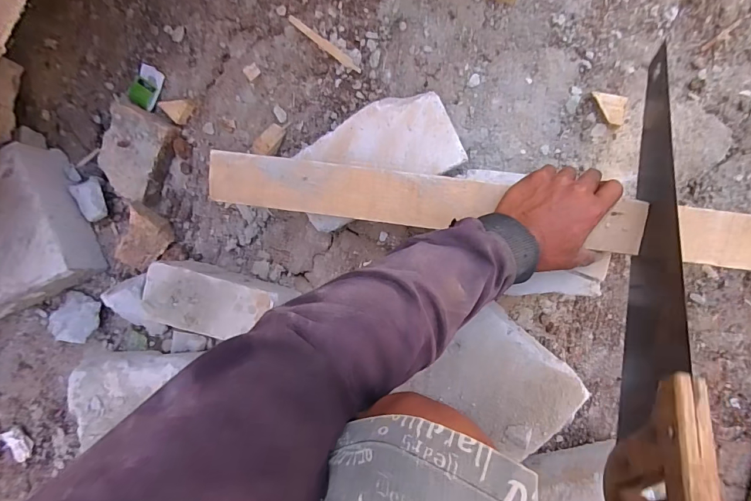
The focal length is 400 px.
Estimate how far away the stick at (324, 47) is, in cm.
53.9
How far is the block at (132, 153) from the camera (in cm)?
57.7
